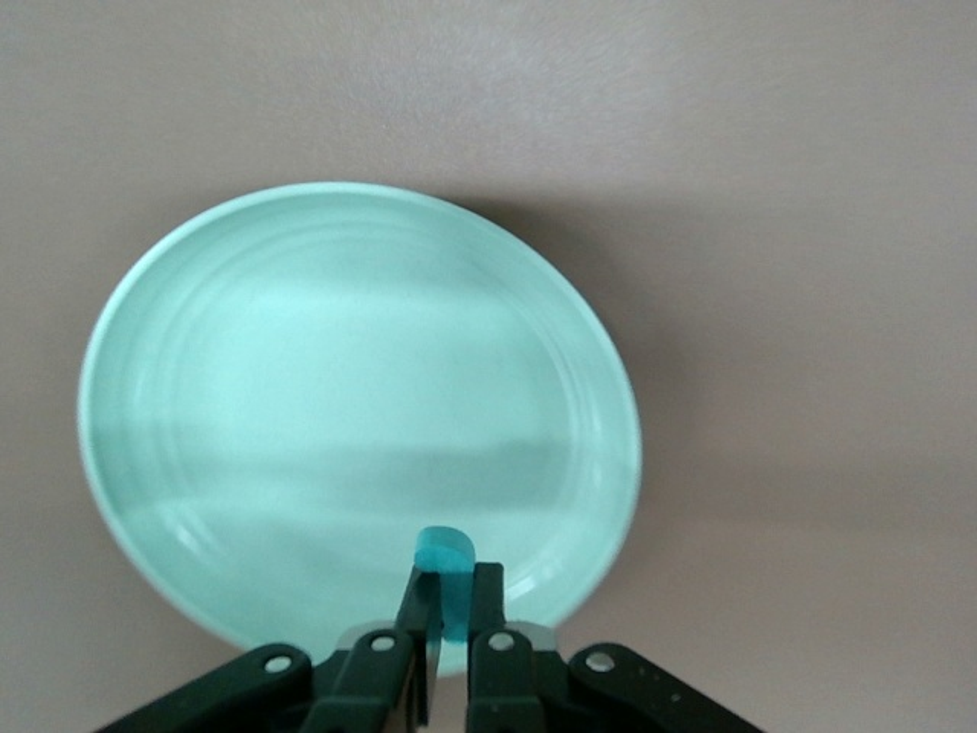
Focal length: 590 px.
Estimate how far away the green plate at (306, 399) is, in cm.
20.6
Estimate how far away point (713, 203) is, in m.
0.202
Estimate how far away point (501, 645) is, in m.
0.116
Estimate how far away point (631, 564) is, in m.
0.256
